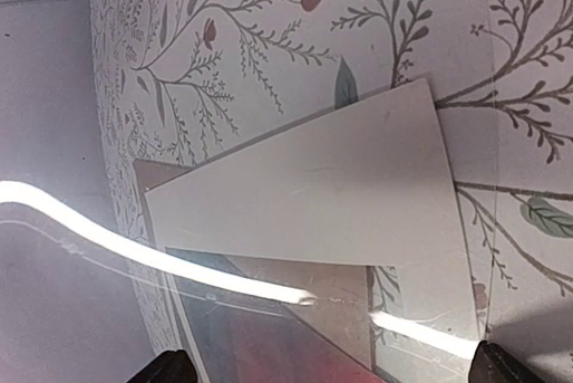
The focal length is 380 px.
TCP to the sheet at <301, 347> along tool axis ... 0.056 meters
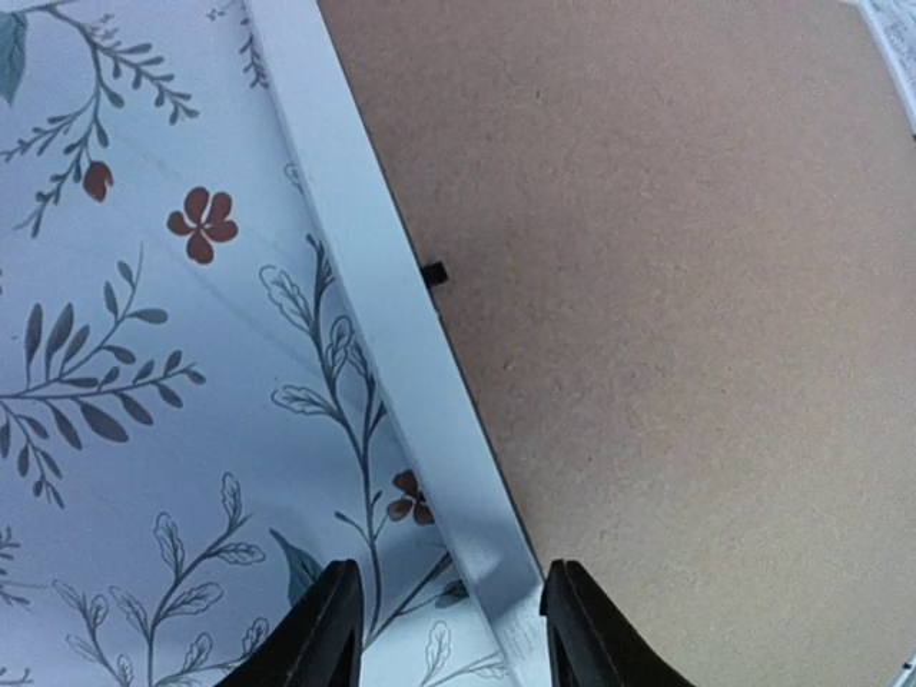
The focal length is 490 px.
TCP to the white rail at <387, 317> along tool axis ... 0.024 meters
